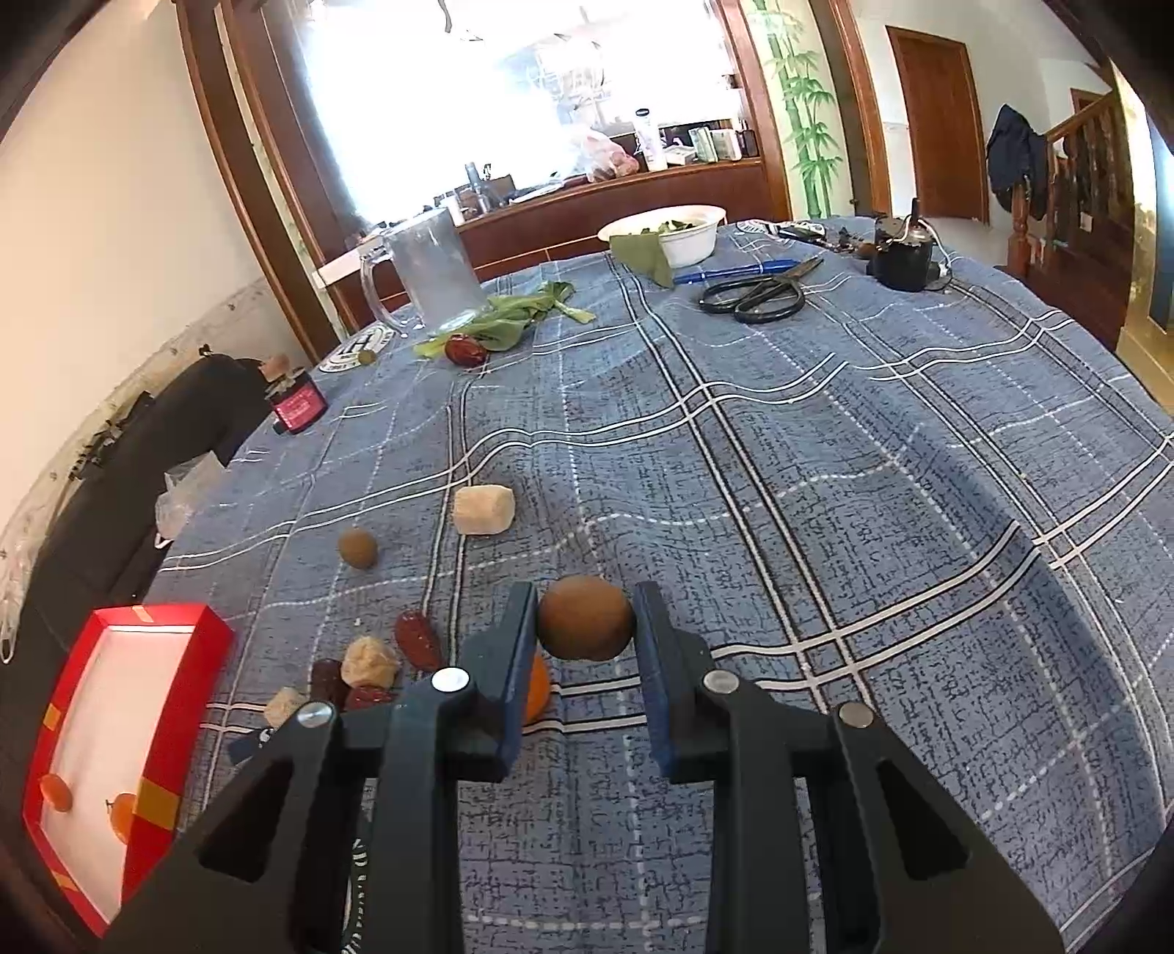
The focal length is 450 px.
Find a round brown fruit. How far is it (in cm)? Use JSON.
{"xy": [585, 618], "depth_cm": 11.2}
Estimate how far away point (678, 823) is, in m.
0.10
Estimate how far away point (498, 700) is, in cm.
7.4
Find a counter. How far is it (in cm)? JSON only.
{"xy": [844, 470], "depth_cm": 18.6}
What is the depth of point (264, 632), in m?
0.21
